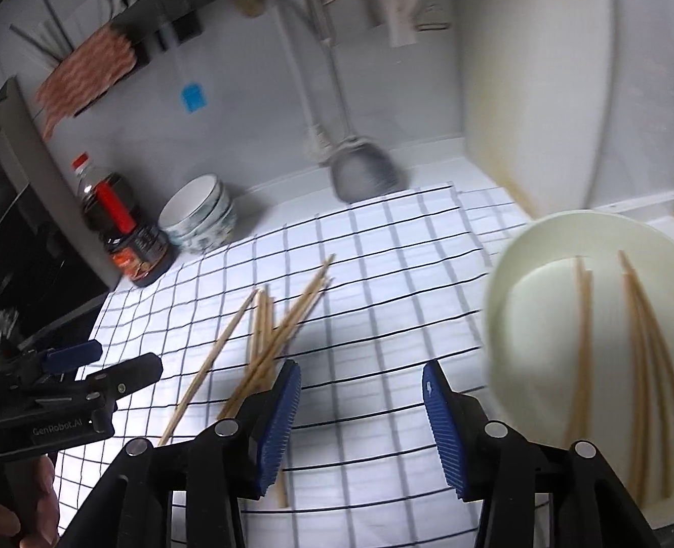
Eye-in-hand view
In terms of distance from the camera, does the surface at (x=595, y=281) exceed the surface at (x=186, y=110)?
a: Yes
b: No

b

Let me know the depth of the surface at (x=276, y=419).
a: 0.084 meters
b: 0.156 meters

a

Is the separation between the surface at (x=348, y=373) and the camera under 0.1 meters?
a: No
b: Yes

a

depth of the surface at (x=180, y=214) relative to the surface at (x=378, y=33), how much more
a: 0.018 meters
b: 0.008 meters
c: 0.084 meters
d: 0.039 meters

c

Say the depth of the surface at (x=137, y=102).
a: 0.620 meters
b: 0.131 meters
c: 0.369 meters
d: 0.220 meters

c

